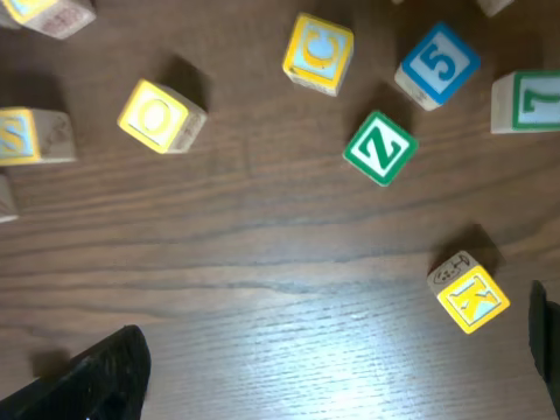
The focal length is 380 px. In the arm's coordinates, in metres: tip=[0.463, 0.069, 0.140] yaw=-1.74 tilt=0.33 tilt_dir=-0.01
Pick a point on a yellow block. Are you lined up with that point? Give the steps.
Yellow block: at (473, 299)
Spot straight below the gripper: (340, 239)
Gap right in the picture ≈ 0.075 m
Gap up in the picture ≈ -0.027 m
Picture right, in the arm's axes = (cos(yaw), sin(yaw)) = (cos(-1.74), sin(-1.74)) = (-0.168, -0.986)
Picture up, in the arm's axes = (-sin(yaw), cos(yaw)) = (0.986, -0.168)
Move = gap right × picture right + gap up × picture up = 0.075 × (-0.168, -0.986) + (-0.027) × (0.986, -0.168) = (-0.039, -0.069) m
New position = tip + move = (0.463, 0.069) + (-0.039, -0.069) = (0.424, 0.000) m
Length of the move = √((-0.039)² + (-0.069)²) = 0.079 m
Lined up (within 0.02 m)? 0.079 ≥ 0.02, so no
